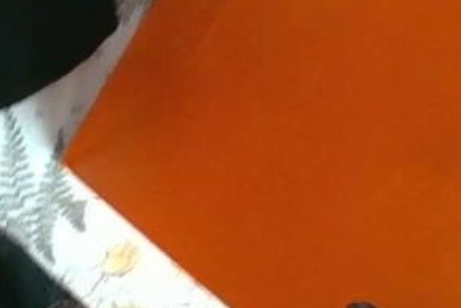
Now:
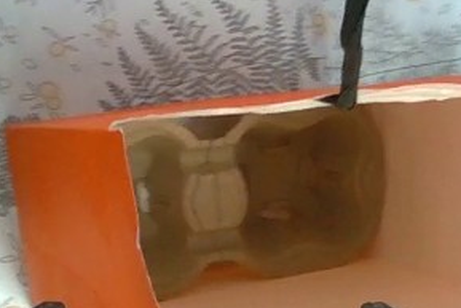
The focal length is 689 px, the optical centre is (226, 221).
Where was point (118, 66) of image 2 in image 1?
out of view
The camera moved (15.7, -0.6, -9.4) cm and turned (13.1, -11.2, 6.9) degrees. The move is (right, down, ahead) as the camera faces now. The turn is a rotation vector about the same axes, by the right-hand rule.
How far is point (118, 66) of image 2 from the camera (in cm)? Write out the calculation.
In image 1: out of view, so can't triangulate
Depth ≈ 40.7 cm
